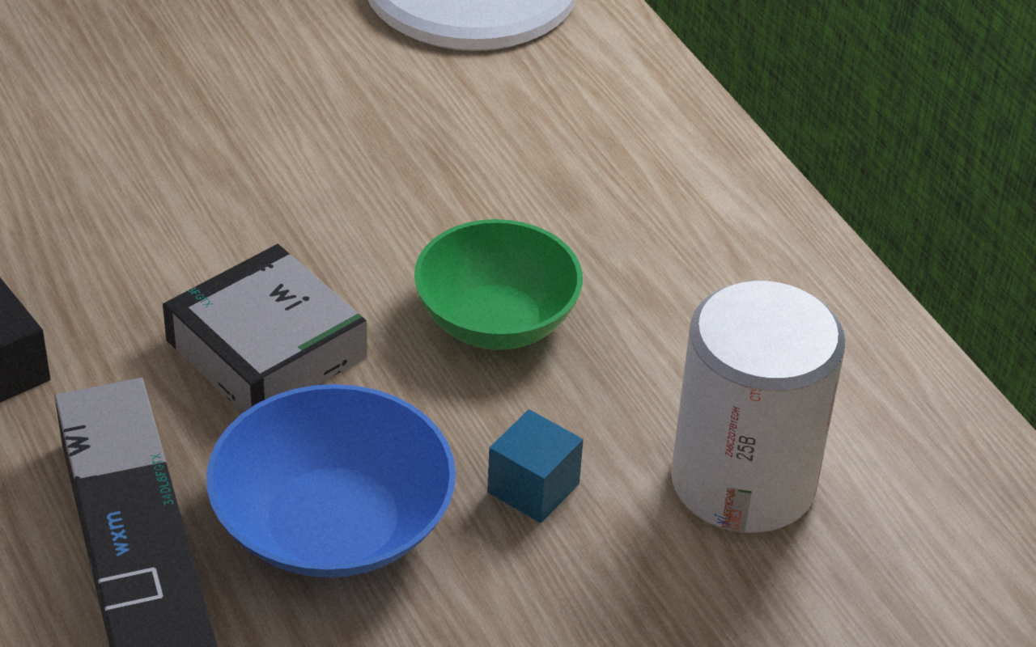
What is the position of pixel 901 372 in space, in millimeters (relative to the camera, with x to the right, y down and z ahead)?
(206, 26, 1187)

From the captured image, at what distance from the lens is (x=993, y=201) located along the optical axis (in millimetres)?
1441

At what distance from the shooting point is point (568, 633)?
105.1cm

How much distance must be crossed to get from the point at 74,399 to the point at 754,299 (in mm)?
339

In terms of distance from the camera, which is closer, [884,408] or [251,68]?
[884,408]

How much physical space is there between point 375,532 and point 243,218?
0.818 feet

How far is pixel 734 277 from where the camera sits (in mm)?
1235

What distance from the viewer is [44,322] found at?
1.189m

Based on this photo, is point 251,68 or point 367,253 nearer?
point 367,253

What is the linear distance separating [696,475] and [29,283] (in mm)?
388

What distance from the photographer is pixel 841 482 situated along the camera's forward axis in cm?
112.8

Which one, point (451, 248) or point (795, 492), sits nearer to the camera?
point (795, 492)

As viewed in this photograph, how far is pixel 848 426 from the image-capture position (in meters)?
1.156

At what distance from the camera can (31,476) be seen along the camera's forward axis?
1.109 m

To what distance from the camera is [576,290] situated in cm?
117.4

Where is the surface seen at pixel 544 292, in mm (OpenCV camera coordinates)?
(14, -17, 1209)

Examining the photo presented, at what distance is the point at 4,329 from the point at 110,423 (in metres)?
0.089

